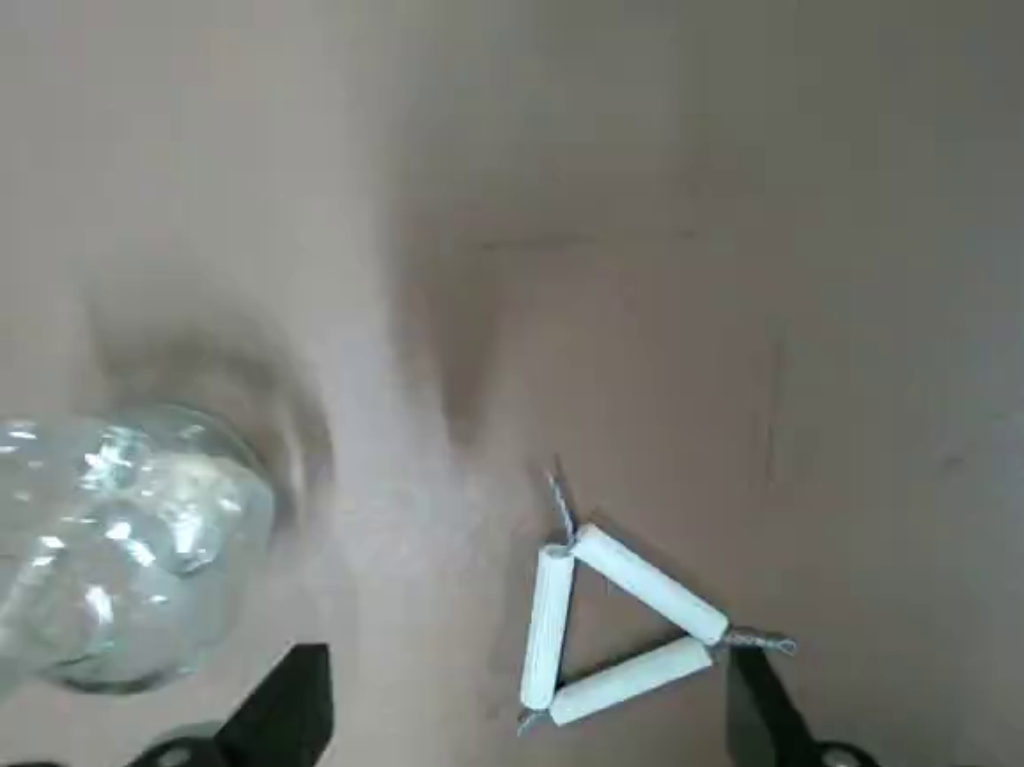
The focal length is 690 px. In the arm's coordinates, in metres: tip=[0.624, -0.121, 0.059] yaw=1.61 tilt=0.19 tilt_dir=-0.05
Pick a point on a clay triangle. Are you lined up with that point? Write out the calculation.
Clay triangle: pixel (633, 681)
Spot straight below the gripper: (550, 532)
Gap right in the image: about 0.027 m
Gap up in the image: about -0.051 m
Image right, in the arm's axes = (cos(yaw), sin(yaw)) = (cos(1.61), sin(1.61)) = (-0.039, 0.999)
Image up, in the arm's axes = (-sin(yaw), cos(yaw)) = (-0.999, -0.039)
Move = gap right * image right + gap up * image up = 0.027 * (-0.039, 0.999) + (-0.051) * (-0.999, -0.039) = (0.050, 0.029) m
Goal = tip + move = (0.624, -0.121) + (0.050, 0.029) = (0.674, -0.092) m
Length of the move = sqrt(0.050^2 + 0.029^2) = 0.058 m
Lined up (within 0.02 m)? 0.058 >= 0.02, so no
